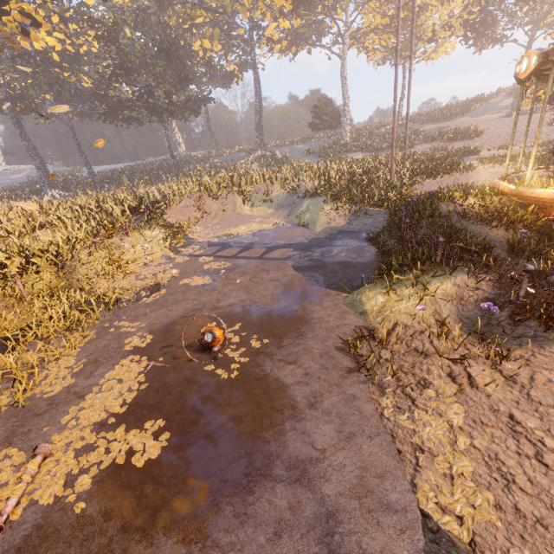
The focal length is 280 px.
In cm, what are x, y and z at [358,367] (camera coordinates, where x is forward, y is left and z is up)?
(492, -145, -161)

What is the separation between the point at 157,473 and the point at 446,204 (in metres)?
11.8

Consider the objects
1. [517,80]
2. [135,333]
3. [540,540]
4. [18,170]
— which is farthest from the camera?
[18,170]

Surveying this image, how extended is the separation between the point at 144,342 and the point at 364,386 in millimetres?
5036

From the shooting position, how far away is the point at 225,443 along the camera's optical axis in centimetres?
402

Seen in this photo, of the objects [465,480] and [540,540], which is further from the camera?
[465,480]

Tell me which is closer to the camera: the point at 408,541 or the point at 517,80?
the point at 408,541

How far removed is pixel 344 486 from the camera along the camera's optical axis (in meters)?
3.33

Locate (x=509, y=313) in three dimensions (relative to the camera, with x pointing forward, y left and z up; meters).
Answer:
(5.47, -4.59, -0.73)

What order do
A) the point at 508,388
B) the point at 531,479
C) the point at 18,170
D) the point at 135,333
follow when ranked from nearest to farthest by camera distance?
the point at 531,479
the point at 508,388
the point at 135,333
the point at 18,170

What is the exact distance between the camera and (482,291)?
19.4 feet

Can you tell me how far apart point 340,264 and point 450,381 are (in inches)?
225

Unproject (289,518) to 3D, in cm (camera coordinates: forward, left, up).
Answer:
(310, -14, -271)

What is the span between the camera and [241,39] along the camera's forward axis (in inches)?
1860

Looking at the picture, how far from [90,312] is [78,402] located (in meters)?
3.62

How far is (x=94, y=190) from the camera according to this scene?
35.9 metres

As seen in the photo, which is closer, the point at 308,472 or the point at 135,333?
the point at 308,472

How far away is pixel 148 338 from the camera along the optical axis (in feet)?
22.3

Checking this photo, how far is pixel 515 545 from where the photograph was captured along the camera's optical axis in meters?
2.62

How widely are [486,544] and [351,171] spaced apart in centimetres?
1727

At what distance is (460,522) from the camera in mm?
2852

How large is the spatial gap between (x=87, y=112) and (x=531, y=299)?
63.6m

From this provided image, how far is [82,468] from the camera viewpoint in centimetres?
393
